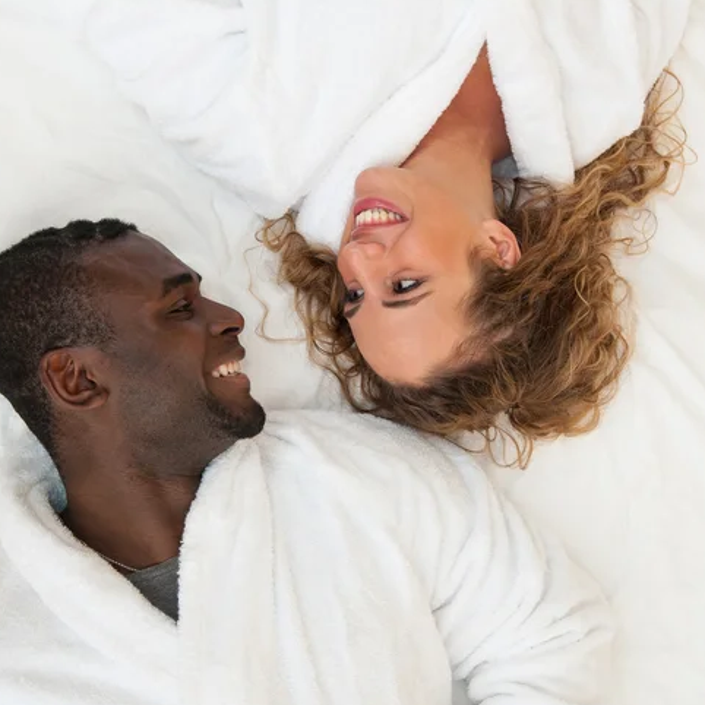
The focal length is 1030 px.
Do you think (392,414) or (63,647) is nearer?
(63,647)

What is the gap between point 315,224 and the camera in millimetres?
1631

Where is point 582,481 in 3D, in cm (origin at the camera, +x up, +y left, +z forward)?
(-20, -36, 164)

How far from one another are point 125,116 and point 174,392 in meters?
0.50

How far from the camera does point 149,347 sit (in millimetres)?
1385

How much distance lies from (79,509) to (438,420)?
0.55 meters

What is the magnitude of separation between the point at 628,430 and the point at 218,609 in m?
0.70

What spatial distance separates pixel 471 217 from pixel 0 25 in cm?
79

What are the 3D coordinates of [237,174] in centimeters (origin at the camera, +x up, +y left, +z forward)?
(28, 18, 159)

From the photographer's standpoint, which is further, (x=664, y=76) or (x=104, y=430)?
(x=664, y=76)

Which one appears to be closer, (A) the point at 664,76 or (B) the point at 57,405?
(B) the point at 57,405

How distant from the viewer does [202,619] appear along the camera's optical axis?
1.36 meters

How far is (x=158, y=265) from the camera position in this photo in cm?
142

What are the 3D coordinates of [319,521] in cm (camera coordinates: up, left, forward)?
(-24, 5, 150)

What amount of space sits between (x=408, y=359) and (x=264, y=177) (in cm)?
36

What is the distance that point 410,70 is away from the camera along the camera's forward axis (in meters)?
1.51

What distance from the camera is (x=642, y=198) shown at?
5.43 feet

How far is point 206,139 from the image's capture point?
156cm

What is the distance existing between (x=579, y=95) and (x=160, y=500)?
33.9 inches

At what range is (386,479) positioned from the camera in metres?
1.53

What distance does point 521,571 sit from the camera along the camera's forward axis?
1518mm
